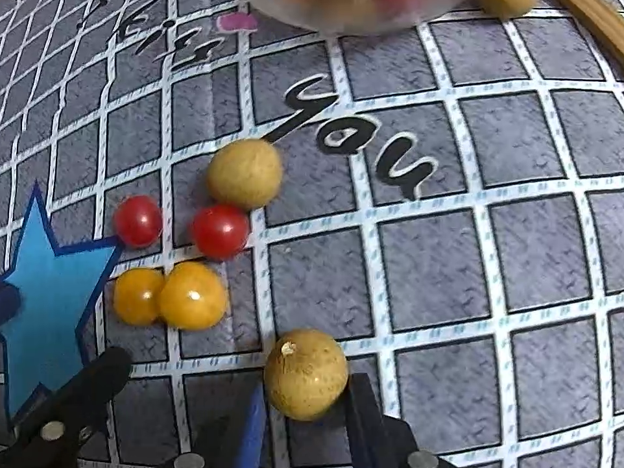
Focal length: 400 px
Input: What is the distance between the red tomato @ 220,229 and the yellow tomato @ 191,302, measured point to point?
Output: 2.6 centimeters
Input: Give your best guess for how wide the red tomato @ 220,229 is.
Output: 2.0 centimeters
